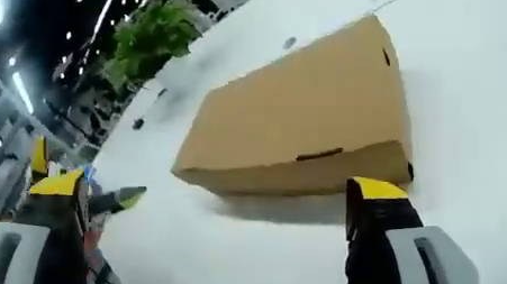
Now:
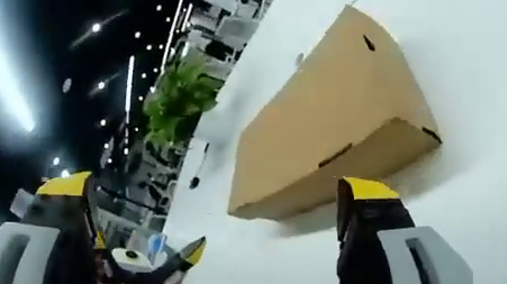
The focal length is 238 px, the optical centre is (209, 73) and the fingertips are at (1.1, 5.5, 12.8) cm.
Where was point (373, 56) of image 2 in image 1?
[385, 71]
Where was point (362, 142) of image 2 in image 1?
[353, 151]
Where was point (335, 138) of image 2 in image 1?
[319, 138]
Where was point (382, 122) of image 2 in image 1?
[381, 140]
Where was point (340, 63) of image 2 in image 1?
[344, 64]
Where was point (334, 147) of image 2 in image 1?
[319, 146]
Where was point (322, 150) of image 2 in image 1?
[302, 145]
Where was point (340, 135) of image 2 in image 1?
[324, 136]
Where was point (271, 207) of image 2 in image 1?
[220, 180]
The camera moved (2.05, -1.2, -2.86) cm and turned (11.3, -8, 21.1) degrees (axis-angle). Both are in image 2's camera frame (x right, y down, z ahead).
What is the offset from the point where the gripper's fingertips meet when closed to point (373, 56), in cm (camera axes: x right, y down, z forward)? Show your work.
In image 1: (385, 71)
Lens distortion: too large to triangulate
Depth ≈ 15.3 cm
Right of the camera ≈ 12.9 cm
Down from the camera ≈ -1.3 cm
Offset = (right, down, depth) - fingertips = (12.9, -1.3, 15.3) - (1.1, 5.5, 12.8) = (11.8, -6.8, 2.5) cm
Between the fingers? no
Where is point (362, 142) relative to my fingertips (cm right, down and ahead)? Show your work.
In image 1: (353, 151)
Lens distortion: significant, but it mostly cancels in the depth
With the camera's turn undone = (353, 151) rotated by (-11.3, 8, -21.1) degrees = (448, 141)
Shift in x = 448 - 362 = 86 px
Pixels from centre = 448 - 209 = 239 px
Depth = (focal length × move right - pixels from centre × move ahead) / shift = (238 × 2.05 - 239 × (-2.86)) / 86 = (487.9 - (-683.54)) / 86 = 1171.44 / 86 = 13.6 cm
Right of the camera ≈ 10.7 cm
Down from the camera ≈ 4.8 cm
Offset = (right, down, depth) - fingertips = (10.7, 4.8, 13.6) - (1.1, 5.5, 12.8) = (9.6, -0.7, 0.8) cm
Between the fingers? no
